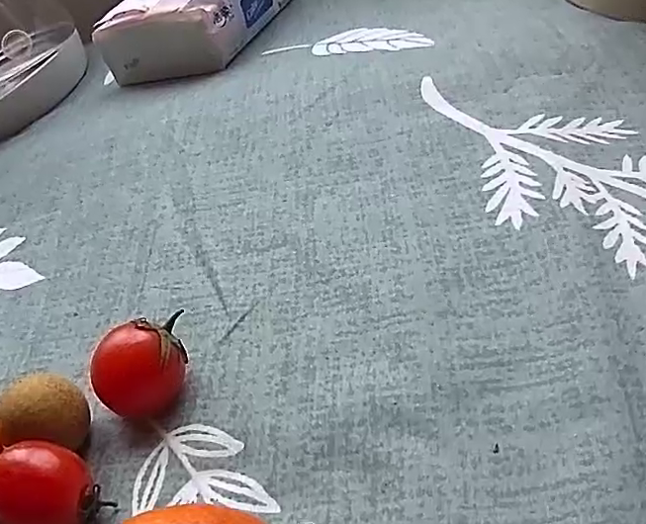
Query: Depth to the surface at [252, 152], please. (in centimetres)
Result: Roughly 26.7 cm
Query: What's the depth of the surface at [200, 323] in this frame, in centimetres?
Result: Roughly 19.5 cm
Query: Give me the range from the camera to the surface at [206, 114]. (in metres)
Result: Roughly 0.306 m
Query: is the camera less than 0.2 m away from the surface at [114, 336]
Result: Yep
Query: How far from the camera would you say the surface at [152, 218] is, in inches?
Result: Roughly 9.8 in
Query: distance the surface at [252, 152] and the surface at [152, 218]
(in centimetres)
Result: Roughly 5.3 cm
